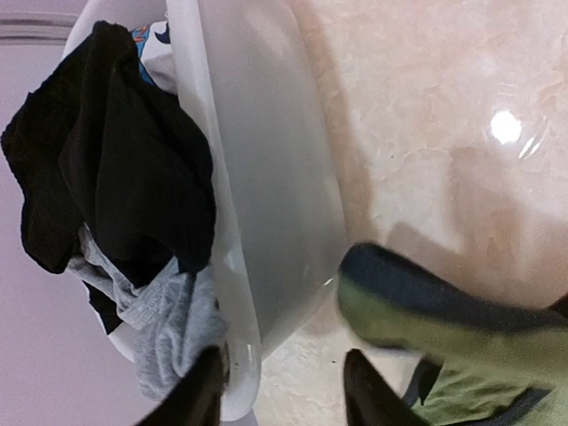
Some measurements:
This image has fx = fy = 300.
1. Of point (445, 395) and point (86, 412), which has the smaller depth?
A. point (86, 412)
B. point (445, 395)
B.
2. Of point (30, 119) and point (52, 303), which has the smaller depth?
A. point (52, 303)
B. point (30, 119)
B.
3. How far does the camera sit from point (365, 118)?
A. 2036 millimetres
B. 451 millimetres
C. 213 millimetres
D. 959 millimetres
C.
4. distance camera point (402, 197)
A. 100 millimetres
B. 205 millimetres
B.
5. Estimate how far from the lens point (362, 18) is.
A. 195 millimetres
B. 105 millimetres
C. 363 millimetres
A.
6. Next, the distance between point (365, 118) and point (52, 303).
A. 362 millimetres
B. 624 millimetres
A.
